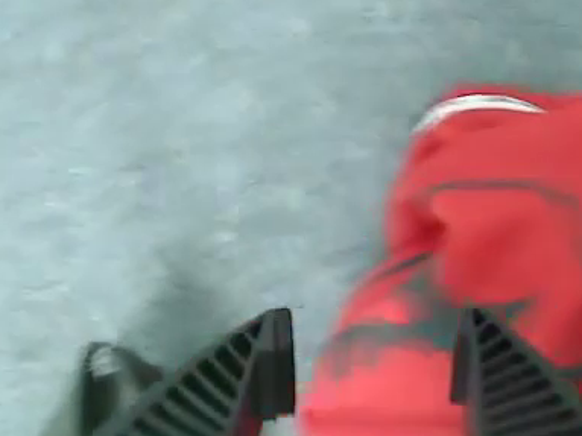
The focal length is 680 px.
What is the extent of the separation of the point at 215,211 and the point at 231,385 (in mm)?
190

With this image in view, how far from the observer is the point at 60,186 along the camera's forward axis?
0.32m

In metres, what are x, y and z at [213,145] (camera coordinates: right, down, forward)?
(-0.034, -0.032, 0.303)

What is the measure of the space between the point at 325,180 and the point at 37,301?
0.458 ft

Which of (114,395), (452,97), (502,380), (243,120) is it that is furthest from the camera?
(243,120)

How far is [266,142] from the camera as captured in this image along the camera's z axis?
297mm

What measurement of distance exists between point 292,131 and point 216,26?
62 millimetres

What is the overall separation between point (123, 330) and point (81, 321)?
0.82 inches

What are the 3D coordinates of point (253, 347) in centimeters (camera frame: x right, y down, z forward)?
(-0.7, 2.3, 12.1)

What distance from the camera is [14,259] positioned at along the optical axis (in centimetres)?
31.9

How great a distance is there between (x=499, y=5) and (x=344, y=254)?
0.12 meters

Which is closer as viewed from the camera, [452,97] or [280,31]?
[452,97]

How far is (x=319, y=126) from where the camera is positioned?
0.29 m

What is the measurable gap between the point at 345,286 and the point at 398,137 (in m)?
0.07

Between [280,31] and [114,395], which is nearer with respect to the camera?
[114,395]

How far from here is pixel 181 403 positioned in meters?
0.11

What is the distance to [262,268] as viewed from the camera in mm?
289

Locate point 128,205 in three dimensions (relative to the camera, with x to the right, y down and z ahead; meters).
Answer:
(-0.072, -0.005, 0.308)

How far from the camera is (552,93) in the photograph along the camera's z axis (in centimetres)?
26.9

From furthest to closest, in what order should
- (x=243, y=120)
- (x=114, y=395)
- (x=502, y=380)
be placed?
(x=243, y=120) → (x=114, y=395) → (x=502, y=380)

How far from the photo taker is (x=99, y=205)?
1.024ft

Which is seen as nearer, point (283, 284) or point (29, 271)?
point (283, 284)

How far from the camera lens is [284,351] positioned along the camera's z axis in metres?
0.12
